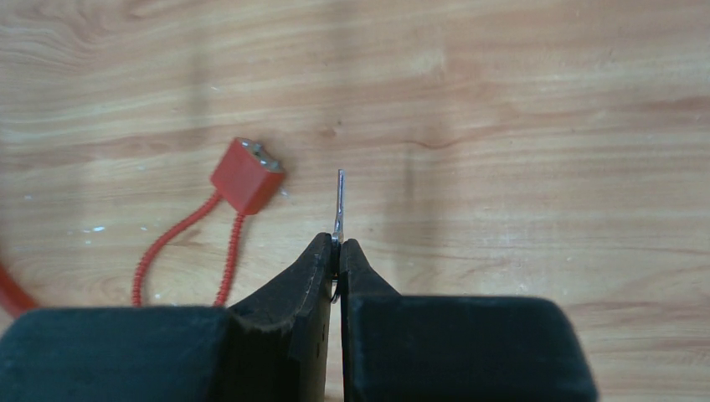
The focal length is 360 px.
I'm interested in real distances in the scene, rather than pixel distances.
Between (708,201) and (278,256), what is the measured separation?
0.211m

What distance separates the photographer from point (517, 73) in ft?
0.589

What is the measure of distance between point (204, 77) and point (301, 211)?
0.351ft

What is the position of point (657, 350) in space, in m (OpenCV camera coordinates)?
(0.140, 0.069, 0.163)

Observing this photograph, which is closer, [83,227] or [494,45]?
[494,45]

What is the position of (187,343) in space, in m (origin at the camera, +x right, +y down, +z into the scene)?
(-0.015, 0.013, 0.032)

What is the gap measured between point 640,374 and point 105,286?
31.3 centimetres

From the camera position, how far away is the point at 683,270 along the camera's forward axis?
0.528 feet

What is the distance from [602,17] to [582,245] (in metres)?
0.110

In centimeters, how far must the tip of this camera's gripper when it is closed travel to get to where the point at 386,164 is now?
6.4

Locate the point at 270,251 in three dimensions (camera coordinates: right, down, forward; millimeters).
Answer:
(-48, 31, 213)

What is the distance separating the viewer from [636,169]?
16.6cm

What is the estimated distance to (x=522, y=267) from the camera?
17.8 cm

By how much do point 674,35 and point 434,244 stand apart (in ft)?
0.476

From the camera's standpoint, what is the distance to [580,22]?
0.173 m

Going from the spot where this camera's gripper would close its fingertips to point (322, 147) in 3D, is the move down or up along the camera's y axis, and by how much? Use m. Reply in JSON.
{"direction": "up", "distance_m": 0.047}

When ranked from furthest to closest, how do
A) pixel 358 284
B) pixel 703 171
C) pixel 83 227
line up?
pixel 83 227 → pixel 703 171 → pixel 358 284

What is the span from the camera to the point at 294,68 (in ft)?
0.690

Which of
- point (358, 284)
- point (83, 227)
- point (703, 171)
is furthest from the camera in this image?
point (83, 227)

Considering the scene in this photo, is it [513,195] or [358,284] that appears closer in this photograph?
[358,284]

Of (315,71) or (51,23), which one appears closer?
(315,71)

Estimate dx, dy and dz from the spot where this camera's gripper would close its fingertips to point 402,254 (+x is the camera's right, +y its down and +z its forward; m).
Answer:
(0.033, 0.012, 0.044)

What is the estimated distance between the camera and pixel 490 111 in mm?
183

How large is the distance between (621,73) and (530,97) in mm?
41

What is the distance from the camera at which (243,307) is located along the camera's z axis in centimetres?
7.5

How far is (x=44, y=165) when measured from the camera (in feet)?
0.850

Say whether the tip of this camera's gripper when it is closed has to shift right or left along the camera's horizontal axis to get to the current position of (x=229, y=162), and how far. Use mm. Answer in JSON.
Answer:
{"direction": "left", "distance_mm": 61}
